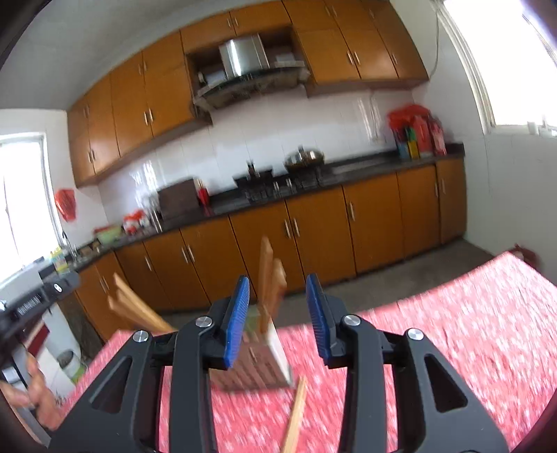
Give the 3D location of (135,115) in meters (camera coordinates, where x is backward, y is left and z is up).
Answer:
(-1.345, 1.202, 0.935)

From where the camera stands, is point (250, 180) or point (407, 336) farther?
point (250, 180)

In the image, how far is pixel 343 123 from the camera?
5.651ft

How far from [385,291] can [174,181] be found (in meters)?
2.026

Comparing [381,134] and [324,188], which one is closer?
[324,188]

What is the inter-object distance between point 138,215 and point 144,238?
65.1 cm

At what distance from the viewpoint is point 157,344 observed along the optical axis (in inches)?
2.63

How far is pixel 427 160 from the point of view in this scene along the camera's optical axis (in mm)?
1271

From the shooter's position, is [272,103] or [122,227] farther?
[122,227]

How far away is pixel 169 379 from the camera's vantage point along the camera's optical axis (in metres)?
0.323

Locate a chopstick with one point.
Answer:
(296, 415)

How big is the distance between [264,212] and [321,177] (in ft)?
1.722

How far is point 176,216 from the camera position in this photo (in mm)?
1767

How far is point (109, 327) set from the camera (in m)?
1.146

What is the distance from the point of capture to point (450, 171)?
1.247 metres

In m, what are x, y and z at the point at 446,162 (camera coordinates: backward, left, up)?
(-1.230, -1.299, 0.494)

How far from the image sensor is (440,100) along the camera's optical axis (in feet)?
4.037

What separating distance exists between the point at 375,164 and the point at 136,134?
6.584 feet
